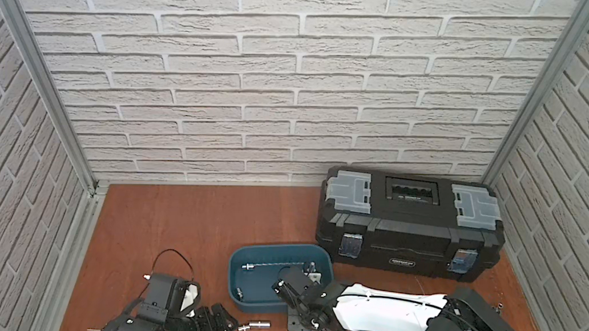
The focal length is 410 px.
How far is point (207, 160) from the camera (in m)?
1.204
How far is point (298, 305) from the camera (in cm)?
73.9
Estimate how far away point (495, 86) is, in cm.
101.8
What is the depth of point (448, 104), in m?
1.059
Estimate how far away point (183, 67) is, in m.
0.983
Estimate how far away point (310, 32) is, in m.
0.914
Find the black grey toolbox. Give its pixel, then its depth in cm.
(455, 220), 91.8 cm
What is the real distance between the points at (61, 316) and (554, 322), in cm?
115.5
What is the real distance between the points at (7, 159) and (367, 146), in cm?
88.8
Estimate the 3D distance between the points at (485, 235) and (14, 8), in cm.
110.6
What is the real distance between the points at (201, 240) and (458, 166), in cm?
78.0
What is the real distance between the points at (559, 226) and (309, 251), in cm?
57.7
